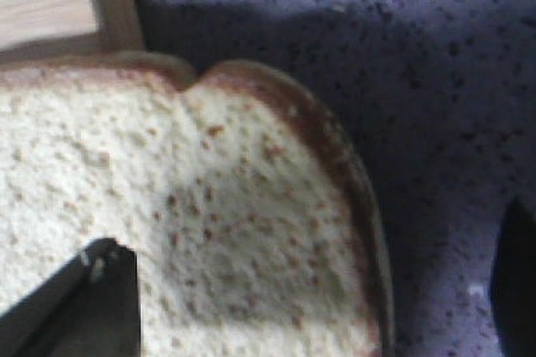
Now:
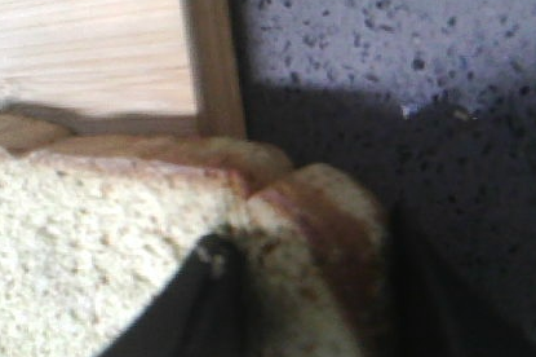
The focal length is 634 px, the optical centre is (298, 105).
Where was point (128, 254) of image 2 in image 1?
[40, 165]
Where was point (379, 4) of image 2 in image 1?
out of view
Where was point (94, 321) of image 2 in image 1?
[13, 241]
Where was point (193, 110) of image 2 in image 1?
[93, 27]
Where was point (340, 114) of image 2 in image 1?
[233, 23]
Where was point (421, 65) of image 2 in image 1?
out of view
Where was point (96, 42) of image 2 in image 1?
out of view
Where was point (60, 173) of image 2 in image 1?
out of view
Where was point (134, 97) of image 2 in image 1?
[33, 25]
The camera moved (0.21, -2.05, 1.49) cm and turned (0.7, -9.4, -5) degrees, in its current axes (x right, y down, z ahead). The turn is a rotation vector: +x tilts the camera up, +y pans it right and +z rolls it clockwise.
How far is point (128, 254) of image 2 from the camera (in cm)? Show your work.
In image 1: (40, 165)
Lens distortion: small
With the camera's turn undone = (40, 165) rotated by (-0.7, 9.4, 5) degrees = (150, 152)
Parallax in y = 152 − 254 = -102 px
Pixels from centre = 152 − 105 = 47 px
Depth = (focal length × move down − pixels from centre × move ahead) / parallax = (634 × (-2.05) − 47 × 1.49) / (-102) = (-1299.7 − 70.03) / (-102) = -1369.73 / (-102) = 13.4 cm
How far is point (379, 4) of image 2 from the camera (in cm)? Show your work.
In image 1: out of view, so can't triangulate
Depth ≈ 13.2 cm
